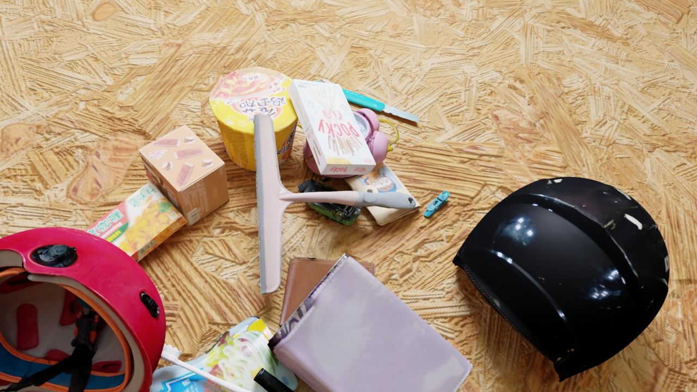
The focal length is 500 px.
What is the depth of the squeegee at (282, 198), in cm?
70.3
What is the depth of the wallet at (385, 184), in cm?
79.0
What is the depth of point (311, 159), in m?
0.81
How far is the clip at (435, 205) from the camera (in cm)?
79.0
